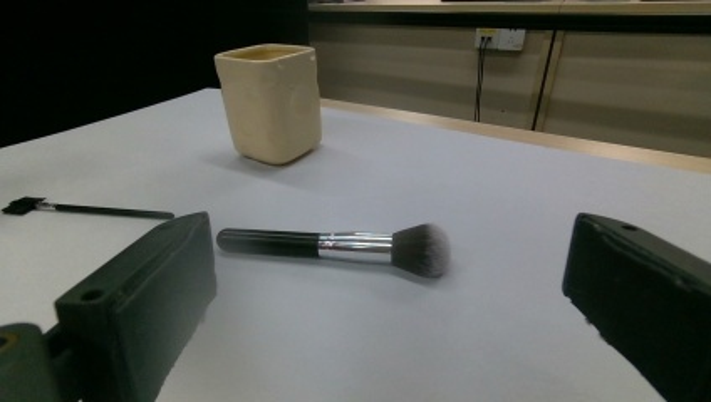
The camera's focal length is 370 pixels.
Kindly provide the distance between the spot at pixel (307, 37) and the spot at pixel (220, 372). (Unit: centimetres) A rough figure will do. approx. 129cm
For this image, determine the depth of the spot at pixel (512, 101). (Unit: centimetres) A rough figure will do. approx. 140cm
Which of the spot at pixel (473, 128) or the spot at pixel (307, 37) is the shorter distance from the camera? the spot at pixel (473, 128)
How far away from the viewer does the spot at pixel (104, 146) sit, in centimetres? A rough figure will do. approx. 46cm
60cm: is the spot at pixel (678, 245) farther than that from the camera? no
